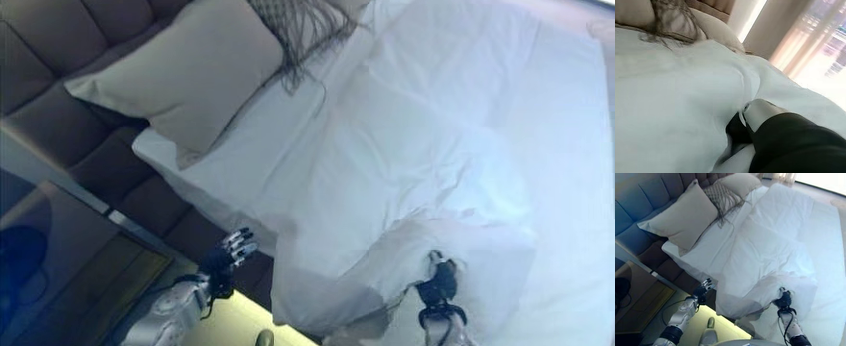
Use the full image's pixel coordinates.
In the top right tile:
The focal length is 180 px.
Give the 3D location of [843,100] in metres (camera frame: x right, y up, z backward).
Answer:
(1.422, -0.197, -2.491)

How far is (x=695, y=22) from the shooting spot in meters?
1.131

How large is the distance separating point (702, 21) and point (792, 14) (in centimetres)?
157.1

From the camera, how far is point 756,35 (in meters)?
2.472

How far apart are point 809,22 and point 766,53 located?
58.8 centimetres

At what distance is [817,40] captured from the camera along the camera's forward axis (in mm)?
2411

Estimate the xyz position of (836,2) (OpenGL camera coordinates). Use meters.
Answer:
(1.140, 0.895, -2.273)

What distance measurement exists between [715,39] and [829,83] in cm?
185.9

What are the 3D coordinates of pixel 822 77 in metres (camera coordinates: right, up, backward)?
(1.163, 0.088, -2.512)

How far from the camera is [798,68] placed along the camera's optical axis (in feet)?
8.511

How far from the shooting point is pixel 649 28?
87.7 cm

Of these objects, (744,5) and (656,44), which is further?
(744,5)

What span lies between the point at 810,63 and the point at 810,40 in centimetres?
28.3

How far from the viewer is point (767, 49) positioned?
2651 millimetres

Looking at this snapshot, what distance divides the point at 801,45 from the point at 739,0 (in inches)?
40.15

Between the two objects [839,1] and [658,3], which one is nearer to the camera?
[658,3]

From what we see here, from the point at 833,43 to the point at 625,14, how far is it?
2.267 metres

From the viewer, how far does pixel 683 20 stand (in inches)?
39.74

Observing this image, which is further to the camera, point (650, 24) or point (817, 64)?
point (817, 64)

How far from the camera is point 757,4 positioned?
2235mm

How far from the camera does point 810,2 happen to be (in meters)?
2.359
